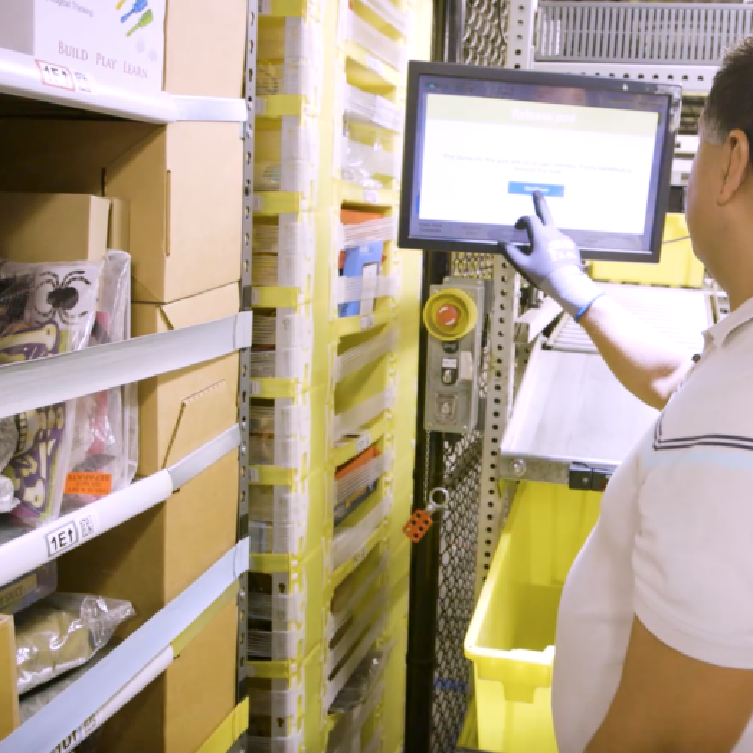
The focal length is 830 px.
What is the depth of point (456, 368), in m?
1.902
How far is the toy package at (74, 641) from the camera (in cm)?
125.2
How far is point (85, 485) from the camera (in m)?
1.233
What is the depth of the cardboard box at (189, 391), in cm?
138.2
